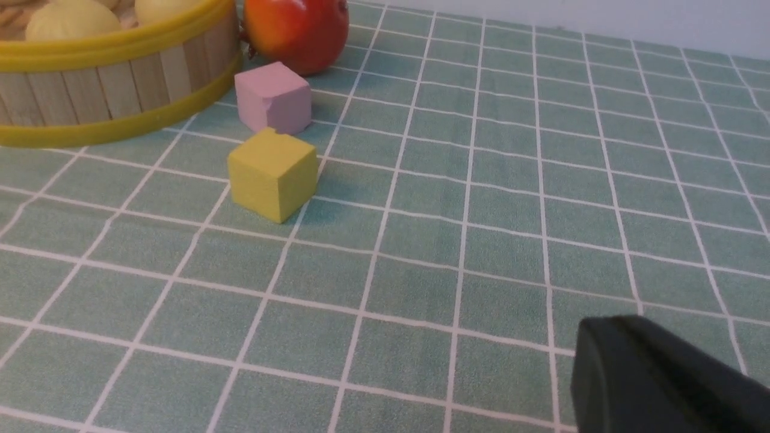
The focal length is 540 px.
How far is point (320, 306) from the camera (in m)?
0.277
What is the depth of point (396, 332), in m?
0.269
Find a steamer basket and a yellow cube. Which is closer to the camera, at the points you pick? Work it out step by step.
Steamer basket: at (100, 89), depth ~ 33.2 cm
Yellow cube: at (271, 163), depth ~ 29.9 cm
Comparison: 29.9 < 33.2
Answer: yellow cube
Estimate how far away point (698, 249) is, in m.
0.337
